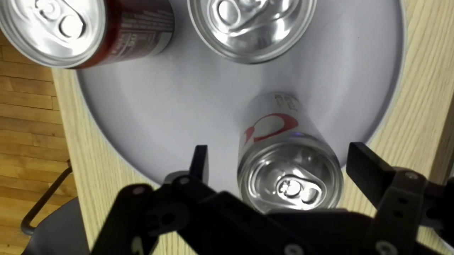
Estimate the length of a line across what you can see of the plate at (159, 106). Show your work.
Actual size ~ 25.9 cm
Edges: (84, 97), (392, 97)
Size in pixels = 392 - 84 = 308 px
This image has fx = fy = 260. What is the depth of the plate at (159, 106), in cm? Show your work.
Depth = focal length * actual size / size in pixels = 260 * 25.9 / 308 = 21.9 cm
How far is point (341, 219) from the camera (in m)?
0.09
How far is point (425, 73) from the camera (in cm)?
21.3
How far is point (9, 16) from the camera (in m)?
0.12
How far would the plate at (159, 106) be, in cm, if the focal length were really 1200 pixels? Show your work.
Depth = focal length * actual size / size in pixels = 1200 * 25.9 / 308 = 100.9 cm
